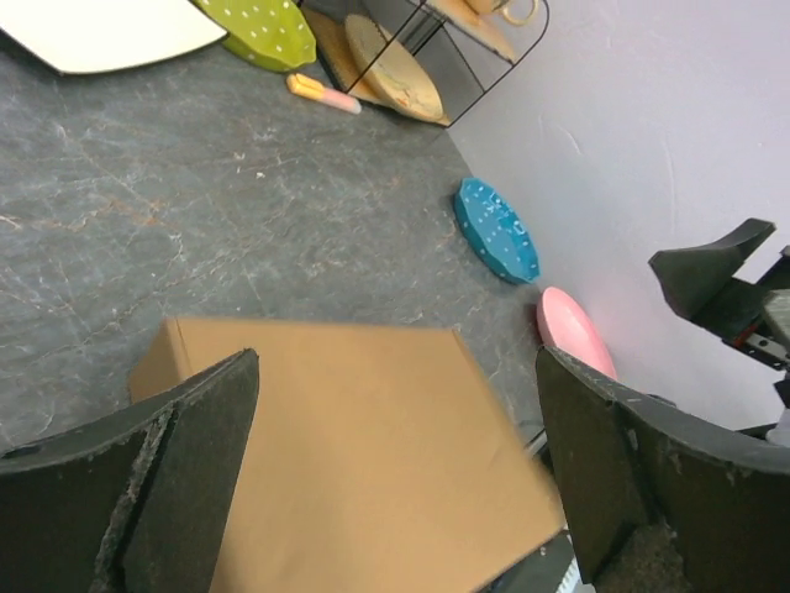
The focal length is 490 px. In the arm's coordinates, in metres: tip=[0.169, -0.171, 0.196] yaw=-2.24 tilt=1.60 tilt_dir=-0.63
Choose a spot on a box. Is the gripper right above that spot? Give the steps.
Box: pixel (333, 457)
Going straight down, the gripper lands at: (152, 513)
Offset right in the image ≈ 0.061 m
Offset up in the image ≈ 0.026 m
Image right, in the arm's axes = (cos(yaw), sin(yaw)) = (cos(-2.24), sin(-2.24)) = (-0.620, -0.784)
Image up, in the arm's axes = (-sin(yaw), cos(yaw)) = (0.784, -0.620)
Move = offset right * image right + offset up * image up = 0.061 * (-0.620, -0.784) + 0.026 * (0.784, -0.620) = (-0.017, -0.064) m
New position = tip + move = (0.169, -0.171) + (-0.017, -0.064) = (0.152, -0.235) m
Distance to move = sqrt((-0.017)^2 + (-0.064)^2) = 0.066 m
Lined up (within 0.02 m)? 0.066 >= 0.02, so no
